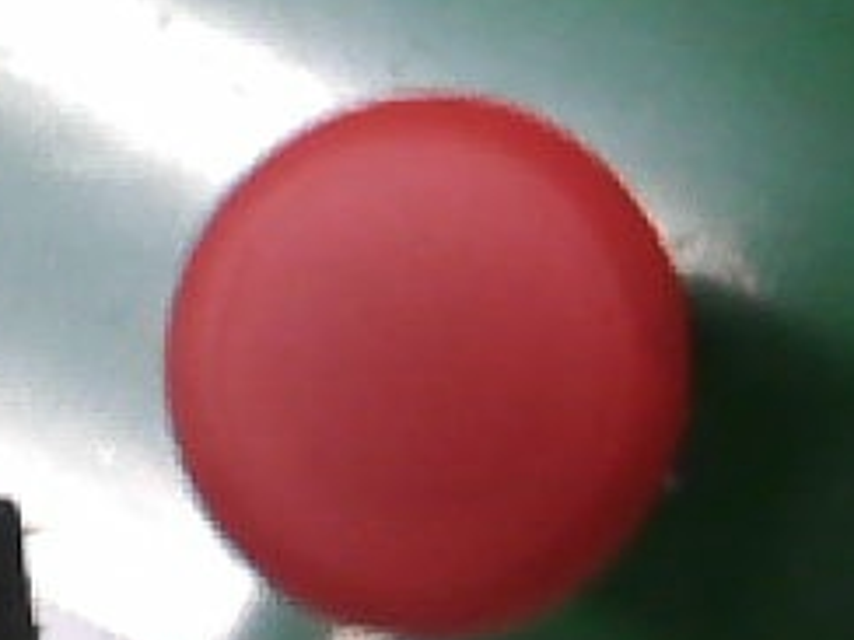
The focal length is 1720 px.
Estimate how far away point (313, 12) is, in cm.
20.3
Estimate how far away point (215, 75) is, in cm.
20.2
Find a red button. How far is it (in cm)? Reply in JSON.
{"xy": [428, 333], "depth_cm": 10.4}
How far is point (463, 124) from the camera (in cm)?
10.8
